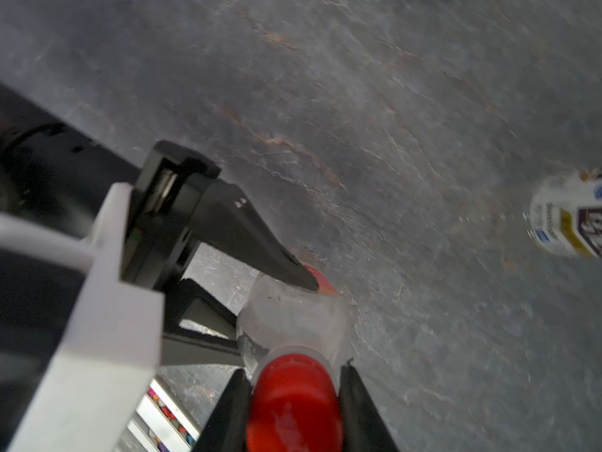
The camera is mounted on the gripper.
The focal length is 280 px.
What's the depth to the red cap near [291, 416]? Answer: 0.074 m
